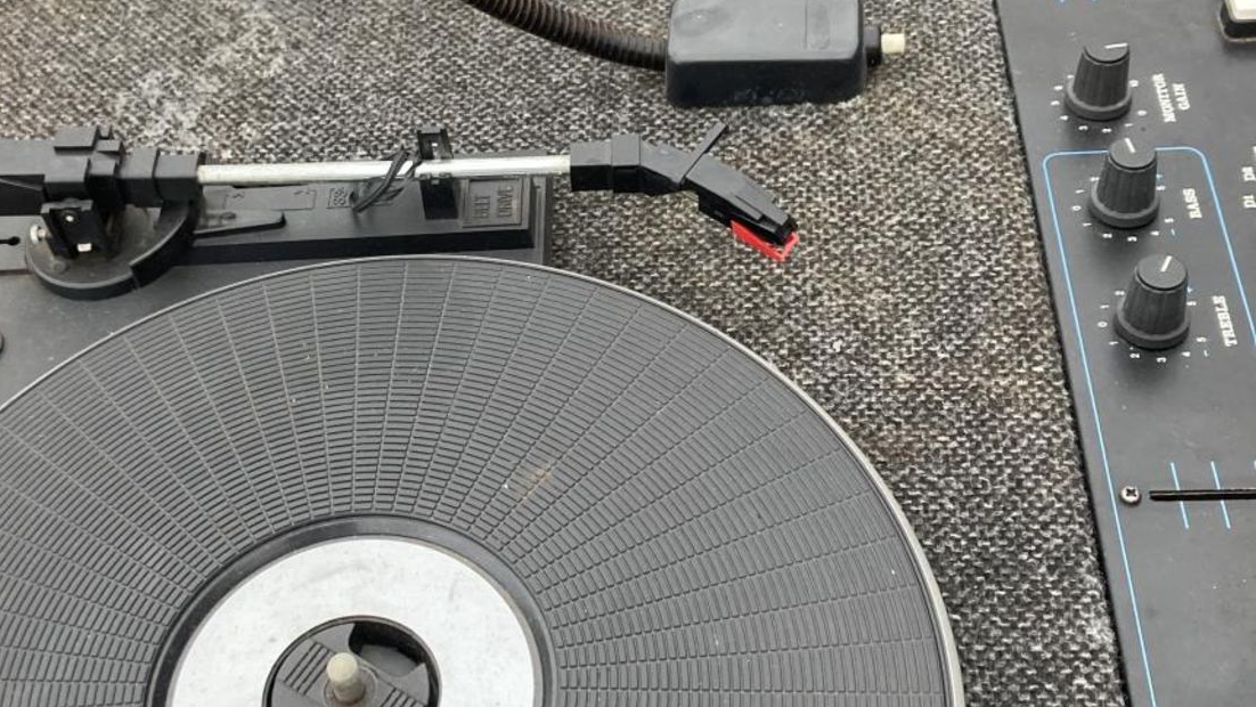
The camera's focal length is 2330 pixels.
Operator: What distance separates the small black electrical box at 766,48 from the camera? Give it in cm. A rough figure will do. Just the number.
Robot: 65
